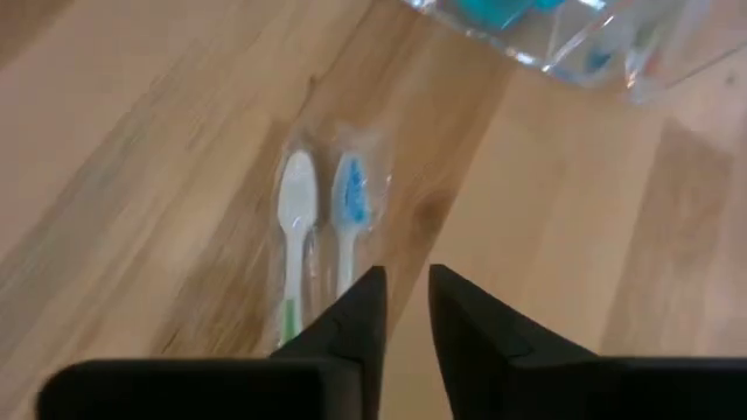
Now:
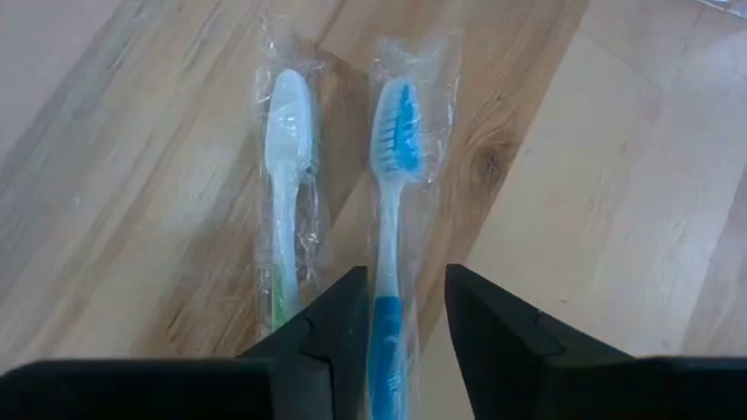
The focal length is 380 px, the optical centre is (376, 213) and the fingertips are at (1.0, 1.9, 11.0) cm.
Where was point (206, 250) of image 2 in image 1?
[198, 285]
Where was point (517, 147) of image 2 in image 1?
[450, 204]
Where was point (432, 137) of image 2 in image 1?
[374, 196]
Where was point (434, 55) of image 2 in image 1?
[378, 135]
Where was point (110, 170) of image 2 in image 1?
[123, 225]
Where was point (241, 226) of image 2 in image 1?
[226, 267]
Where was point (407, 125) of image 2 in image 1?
[356, 187]
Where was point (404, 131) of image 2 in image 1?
[353, 192]
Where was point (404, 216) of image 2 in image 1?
[356, 258]
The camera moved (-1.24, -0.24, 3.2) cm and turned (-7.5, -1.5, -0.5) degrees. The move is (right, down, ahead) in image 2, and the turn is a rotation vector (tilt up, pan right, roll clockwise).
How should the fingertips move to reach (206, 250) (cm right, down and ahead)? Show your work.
In image 1: (198, 285)
Lens distortion: small, but the point shifts too little to triangulate reliably
Depth ~ 11.0 cm
Right of the camera = (x - centre x) * depth / focal length = (206 - 376) * 11.0 / 380 = -4.9 cm
Down from the camera = (y - centre y) * depth / focal length = (250 - 213) * 11.0 / 380 = 1.1 cm
From the fingertips = (right, down, depth) - fingertips = (-4.9, 1.1, 11.0) - (1.0, 1.9, 11.0) = (-5.9, -0.8, 0.0) cm
Between the fingers? no
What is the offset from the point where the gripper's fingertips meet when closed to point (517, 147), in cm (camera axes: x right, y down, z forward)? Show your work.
In image 1: (450, 204)
Lens distortion: small
Corrected for the turn = (450, 204) rotated by (7.5, 1.5, 0.5) degrees = (462, 154)
Disparity in x = 462 - 517 = -55 px
Pixels from centre = 462 - 376 = 86 px
Depth = (focal length * move right - pixels from centre * move ahead) / disparity = (380 * (-1.24) - 86 * 3.2) / (-55) = (-471.2 - 275.2) / (-55) = -746.4 / (-55) = 13.6 cm
Right of the camera = (x - centre x) * depth / focal length = (517 - 376) * 13.6 / 380 = 5.0 cm
Down from the camera = (y - centre y) * depth / focal length = (147 - 213) * 13.6 / 380 = -2.4 cm
From the fingertips = (right, down, depth) - fingertips = (5.0, -2.4, 13.6) - (1.0, 1.9, 11.0) = (4.0, -4.3, 2.6) cm
Between the fingers? no
